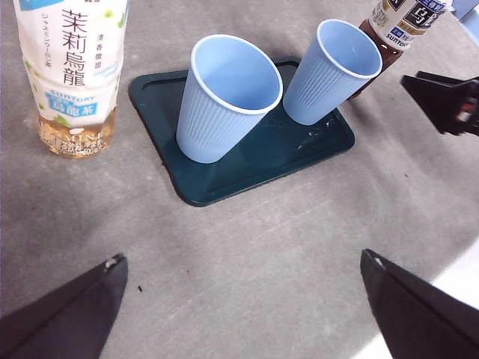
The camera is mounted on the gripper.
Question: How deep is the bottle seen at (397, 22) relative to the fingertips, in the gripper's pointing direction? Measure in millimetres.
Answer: 333 mm

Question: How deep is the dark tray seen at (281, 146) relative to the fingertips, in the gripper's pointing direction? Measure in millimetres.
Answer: 301 mm

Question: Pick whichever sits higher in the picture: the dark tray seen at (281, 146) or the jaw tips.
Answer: The dark tray seen at (281, 146)

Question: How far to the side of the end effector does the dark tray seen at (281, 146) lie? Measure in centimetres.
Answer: Right: 4.4 cm

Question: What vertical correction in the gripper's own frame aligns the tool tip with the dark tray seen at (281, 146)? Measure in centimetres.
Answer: Down: 3.6 cm

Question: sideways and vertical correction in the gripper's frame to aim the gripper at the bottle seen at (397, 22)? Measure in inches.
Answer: Right: 6.9 in, then up: 4.1 in

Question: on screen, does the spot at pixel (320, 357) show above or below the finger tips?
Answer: Below

